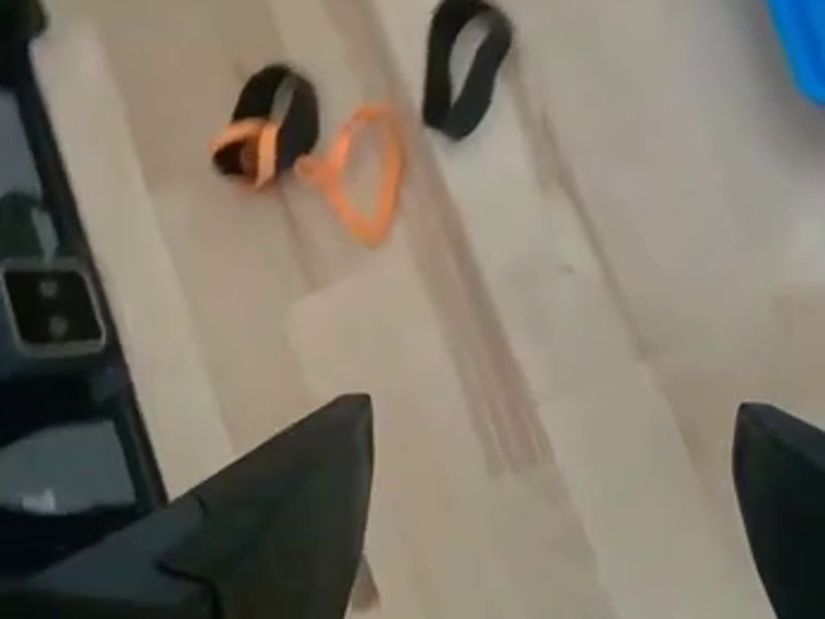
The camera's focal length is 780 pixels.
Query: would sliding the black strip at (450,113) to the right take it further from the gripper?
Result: no
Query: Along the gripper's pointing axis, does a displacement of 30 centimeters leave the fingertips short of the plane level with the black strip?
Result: no
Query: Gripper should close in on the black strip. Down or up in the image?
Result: up
